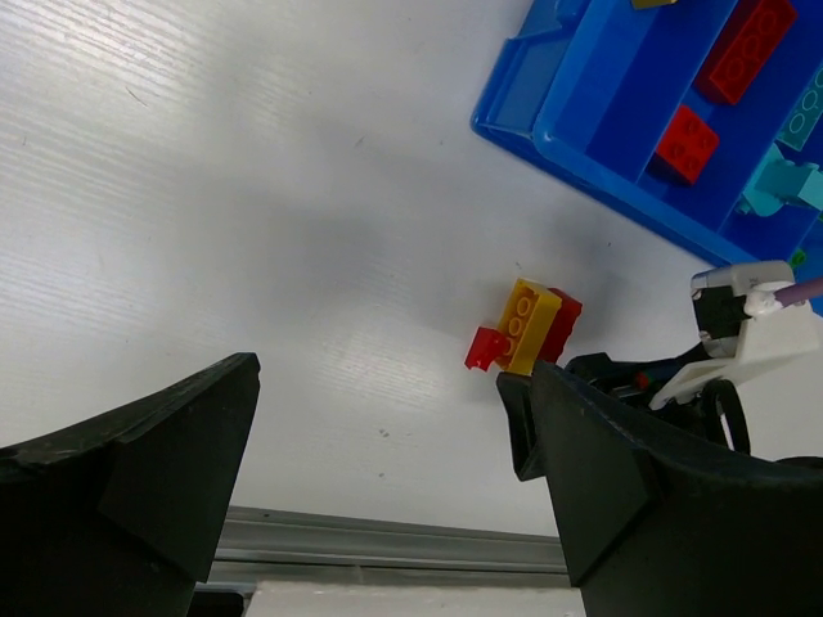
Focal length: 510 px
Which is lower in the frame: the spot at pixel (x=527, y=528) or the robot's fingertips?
The spot at pixel (x=527, y=528).
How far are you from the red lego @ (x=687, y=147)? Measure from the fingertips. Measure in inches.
10.8 in.
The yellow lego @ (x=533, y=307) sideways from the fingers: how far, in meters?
Right by 0.089 m.
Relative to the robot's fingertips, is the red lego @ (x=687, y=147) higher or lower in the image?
Higher.
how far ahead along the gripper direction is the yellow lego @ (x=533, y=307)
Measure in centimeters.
14.4 cm.
